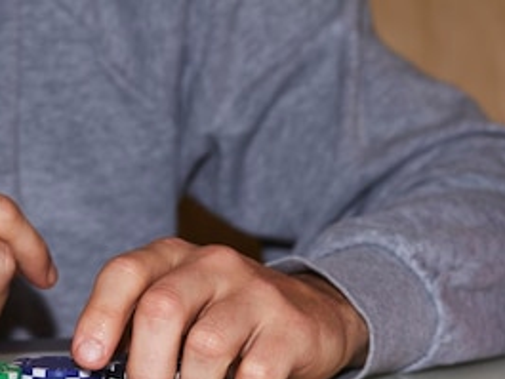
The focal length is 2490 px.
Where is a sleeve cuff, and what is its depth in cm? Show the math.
Location: (378, 307)
Edge pixels: (332, 254), (420, 360)
Apparent size = √((420 - 332)² + (360 - 254)²) = 138 px
True size ≈ 6.8 cm
Distance from the camera = focal length × true size / apparent size = 2490 × 6.8 / 138 = 122.7 cm
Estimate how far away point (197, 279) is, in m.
1.108
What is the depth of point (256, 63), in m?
1.501
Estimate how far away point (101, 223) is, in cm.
151.2
